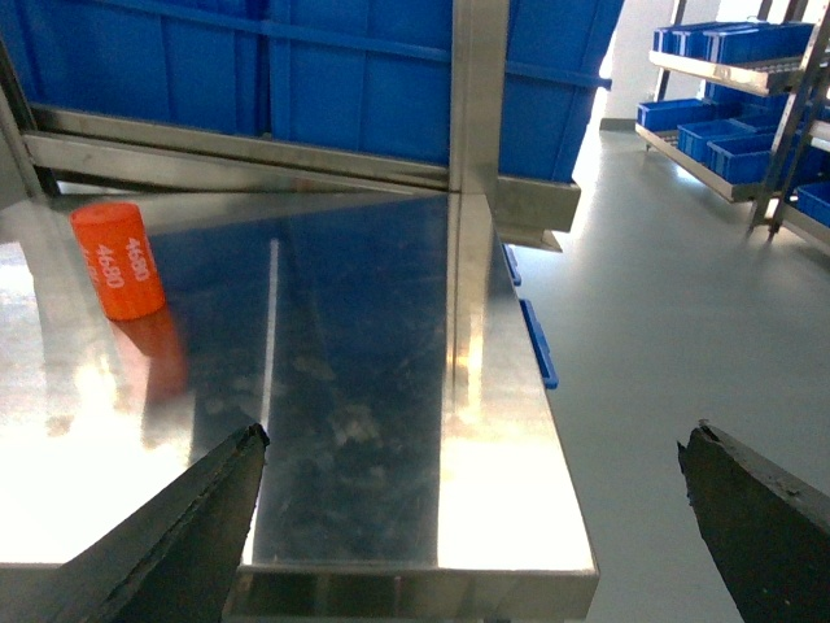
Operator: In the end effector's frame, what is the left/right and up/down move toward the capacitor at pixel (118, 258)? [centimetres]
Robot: Left by 24.4 cm, down by 8.5 cm.
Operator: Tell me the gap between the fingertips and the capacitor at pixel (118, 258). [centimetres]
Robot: 38.5 cm.
